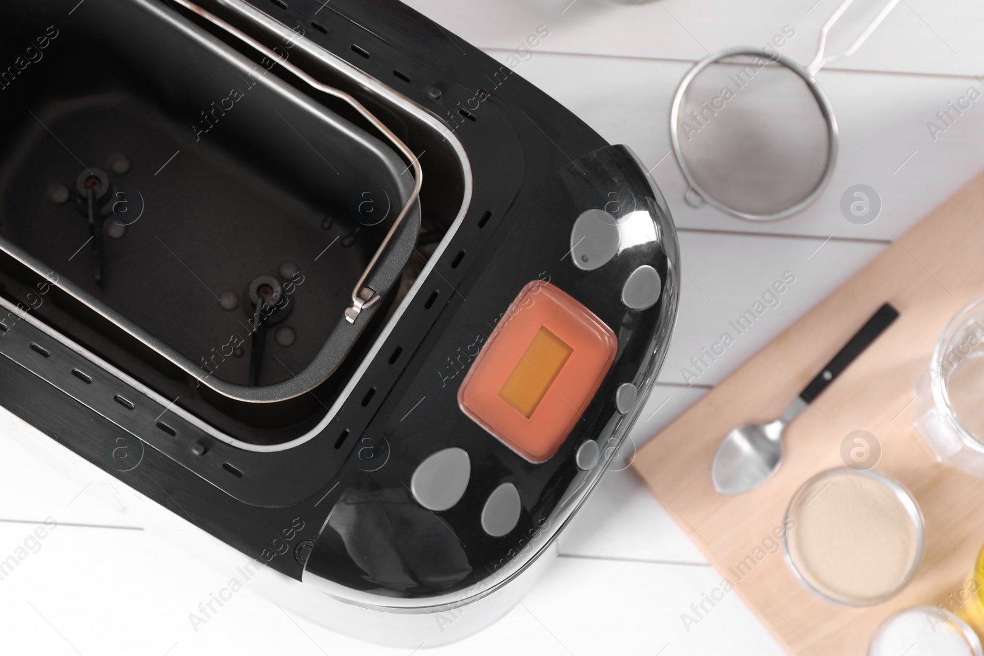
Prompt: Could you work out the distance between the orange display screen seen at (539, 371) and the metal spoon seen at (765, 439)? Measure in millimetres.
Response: 197 mm.

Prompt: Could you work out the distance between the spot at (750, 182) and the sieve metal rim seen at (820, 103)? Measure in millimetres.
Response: 73 mm.

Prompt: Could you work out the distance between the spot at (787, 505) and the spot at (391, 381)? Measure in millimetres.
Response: 268 mm.

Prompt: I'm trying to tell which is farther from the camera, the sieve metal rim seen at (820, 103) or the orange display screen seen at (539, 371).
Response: The sieve metal rim.

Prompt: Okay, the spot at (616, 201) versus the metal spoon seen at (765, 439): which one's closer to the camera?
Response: The spot at (616, 201).

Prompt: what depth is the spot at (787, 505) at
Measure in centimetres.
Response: 61.1 cm.

